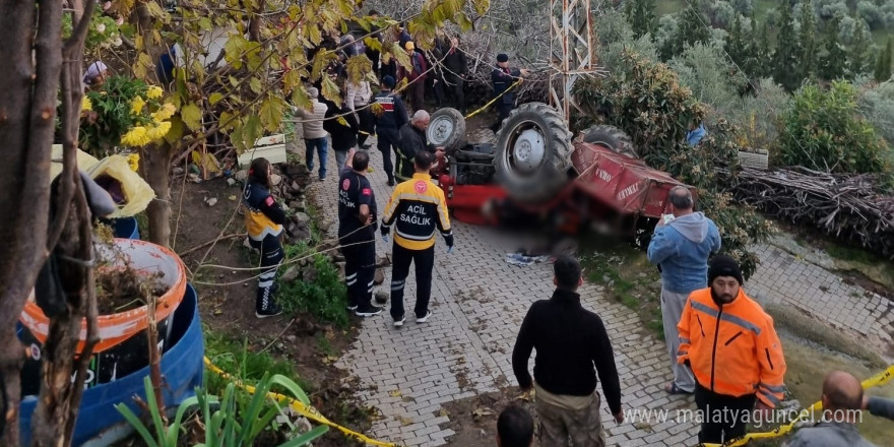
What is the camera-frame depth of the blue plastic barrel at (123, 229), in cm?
487.5
